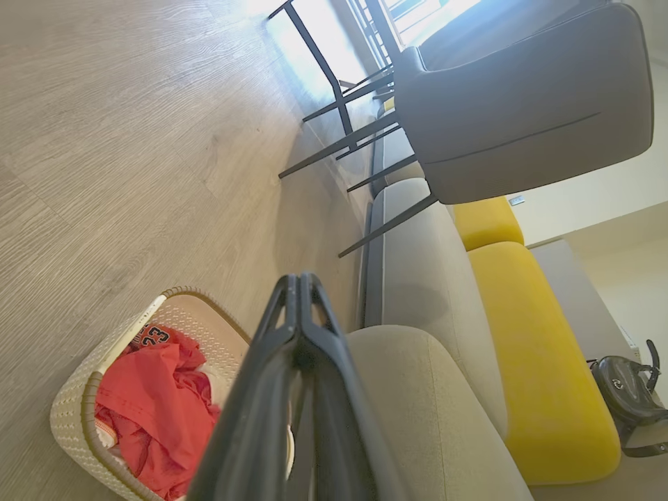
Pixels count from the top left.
Which is the far one, the dark bag at column 626, row 390 or the point at column 653, row 244?
point at column 653, row 244
I want the one farther from the camera, the point at column 44, row 172 or the point at column 493, row 264.
point at column 493, row 264
Work out how far the point at column 656, row 298 is from the camera's viewpoint. [m] Digits only.
2.24
Assess if the point at column 163, row 275 is at a larger distance from the camera than the point at column 440, row 149. Answer yes or no.
No.
